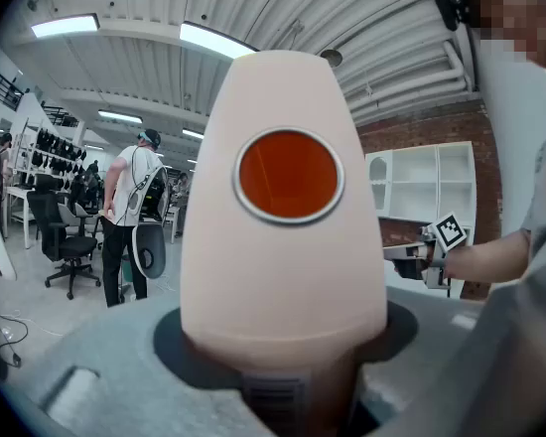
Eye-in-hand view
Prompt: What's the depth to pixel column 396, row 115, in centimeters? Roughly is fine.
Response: Maybe 120cm.

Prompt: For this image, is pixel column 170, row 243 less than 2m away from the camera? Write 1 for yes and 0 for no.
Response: 0

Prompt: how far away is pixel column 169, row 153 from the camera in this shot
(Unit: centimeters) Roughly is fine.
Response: Depth: 409cm.

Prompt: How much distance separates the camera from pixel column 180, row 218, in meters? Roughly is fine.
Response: Maybe 3.60m.

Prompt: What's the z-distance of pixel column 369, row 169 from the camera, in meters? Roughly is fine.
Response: Approximately 1.27m.

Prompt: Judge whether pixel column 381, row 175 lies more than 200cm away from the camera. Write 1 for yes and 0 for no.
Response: 0

